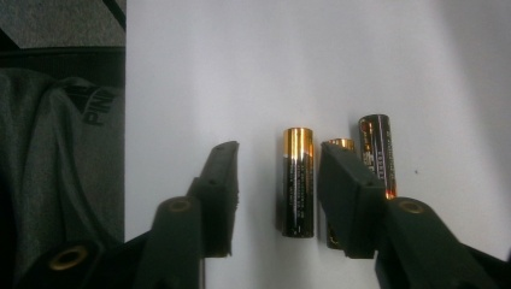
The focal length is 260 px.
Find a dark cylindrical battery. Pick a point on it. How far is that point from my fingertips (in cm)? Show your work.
Where the fingertips would meet: pixel (275, 159), depth: about 11.2 cm
Dark cylindrical battery: pixel (299, 146), depth: about 12.4 cm
Forward = object depth - fingertip depth = 12.4 - 11.2 = 1.2 cm
Right of the fingertips: about 1.2 cm
Down from the fingertips: about -0.6 cm
Distance = sqrt(forward^2 + right^2 + down^2) = sqrt(1.2^2 + 1.2^2 + (-0.6)^2) = 1.8 cm
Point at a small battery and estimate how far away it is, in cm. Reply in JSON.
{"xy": [373, 123], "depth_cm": 12.4}
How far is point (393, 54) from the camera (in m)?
0.148
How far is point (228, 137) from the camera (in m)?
0.131
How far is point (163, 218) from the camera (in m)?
0.062
